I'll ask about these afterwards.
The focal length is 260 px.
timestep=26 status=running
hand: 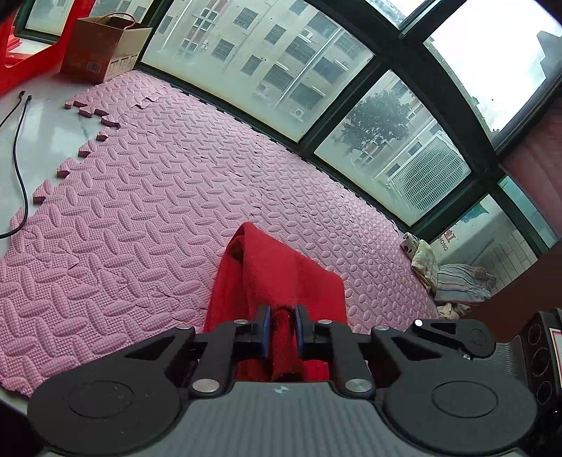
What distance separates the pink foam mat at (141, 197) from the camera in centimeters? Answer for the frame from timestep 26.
Estimated at 29.4 centimeters.
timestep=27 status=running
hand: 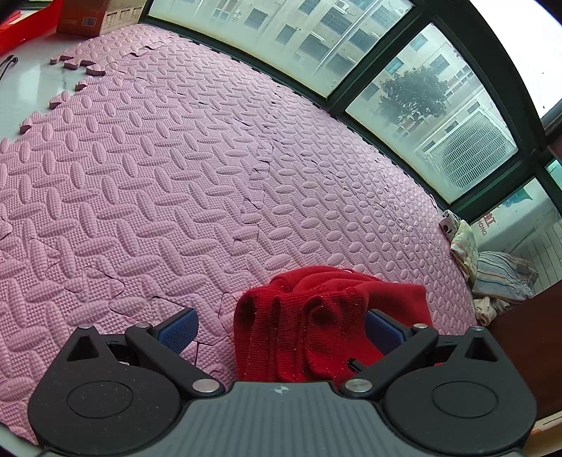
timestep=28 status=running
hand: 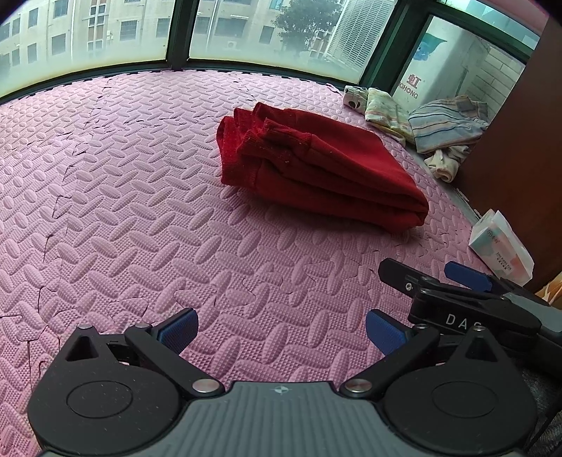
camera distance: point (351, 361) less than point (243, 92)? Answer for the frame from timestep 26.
Yes.
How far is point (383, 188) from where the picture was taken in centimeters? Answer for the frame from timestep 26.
The camera is 90.0 centimeters from point (383, 188).
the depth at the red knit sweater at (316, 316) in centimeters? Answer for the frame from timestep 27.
It's 15.6 centimeters away.
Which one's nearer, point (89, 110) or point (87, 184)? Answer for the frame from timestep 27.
Point (87, 184) sits closer.
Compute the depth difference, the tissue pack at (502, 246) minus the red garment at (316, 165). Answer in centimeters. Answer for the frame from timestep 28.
Roughly 5.1 centimeters farther from the camera.
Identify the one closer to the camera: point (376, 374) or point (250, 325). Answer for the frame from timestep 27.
The closer one is point (376, 374).
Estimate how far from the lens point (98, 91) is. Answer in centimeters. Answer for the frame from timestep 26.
Looks like 36.2 centimeters.
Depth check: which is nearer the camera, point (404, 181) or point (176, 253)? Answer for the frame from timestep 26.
It's point (176, 253).
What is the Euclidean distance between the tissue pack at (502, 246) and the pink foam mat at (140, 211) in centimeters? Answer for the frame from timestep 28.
I get 46.7 centimeters.
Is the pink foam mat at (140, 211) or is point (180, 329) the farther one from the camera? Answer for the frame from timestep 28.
That's the pink foam mat at (140, 211).
